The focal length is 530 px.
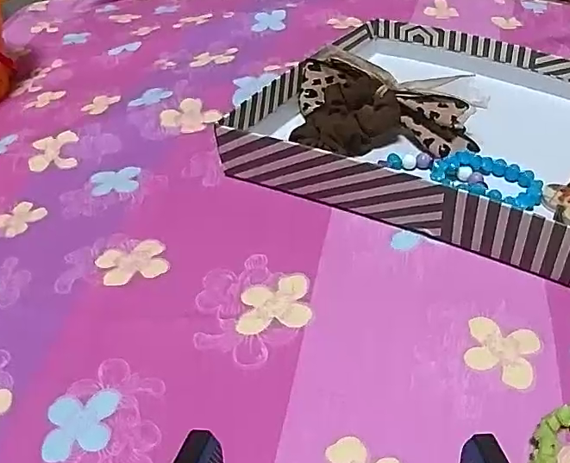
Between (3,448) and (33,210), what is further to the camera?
(33,210)

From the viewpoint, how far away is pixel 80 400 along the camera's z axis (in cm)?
22.1

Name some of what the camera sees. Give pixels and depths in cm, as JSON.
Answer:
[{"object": "pink sheet", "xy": [86, 359], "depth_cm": 23.9}]

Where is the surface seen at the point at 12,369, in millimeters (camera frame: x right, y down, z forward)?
(-140, 64, 239)

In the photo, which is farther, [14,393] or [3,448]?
[14,393]

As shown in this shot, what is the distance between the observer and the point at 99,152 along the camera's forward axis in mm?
386

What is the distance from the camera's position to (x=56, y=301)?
0.27 metres

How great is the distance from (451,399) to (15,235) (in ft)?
0.94

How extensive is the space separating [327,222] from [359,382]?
10.6 cm

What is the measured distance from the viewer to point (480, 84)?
41.2 cm

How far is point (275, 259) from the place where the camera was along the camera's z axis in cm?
27.6

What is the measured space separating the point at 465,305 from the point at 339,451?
0.10m

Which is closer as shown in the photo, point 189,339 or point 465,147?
point 189,339

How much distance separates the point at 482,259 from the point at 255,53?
340 mm

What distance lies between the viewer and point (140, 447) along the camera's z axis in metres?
0.20

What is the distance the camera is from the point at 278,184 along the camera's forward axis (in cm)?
31.6

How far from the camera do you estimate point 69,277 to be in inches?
11.25

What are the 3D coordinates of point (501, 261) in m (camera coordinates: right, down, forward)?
(0.111, 0.013, 0.258)
